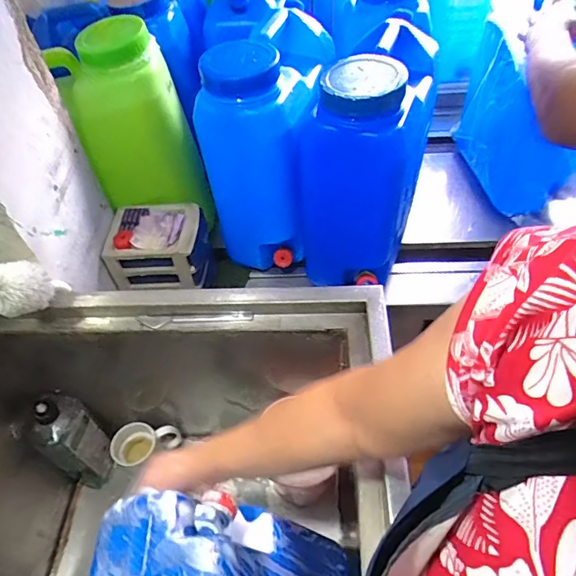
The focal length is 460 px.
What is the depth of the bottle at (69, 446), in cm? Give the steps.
Endpoints: (33, 405), (111, 472)
Physical size: about 18.0 cm
Size in pixels = sqrt((111 - 33)^2 + (472 - 405)^2) = 103 px
Depth = focal length * physical size / size in pixels = 460 * 18.0 / 103 = 80.4 cm
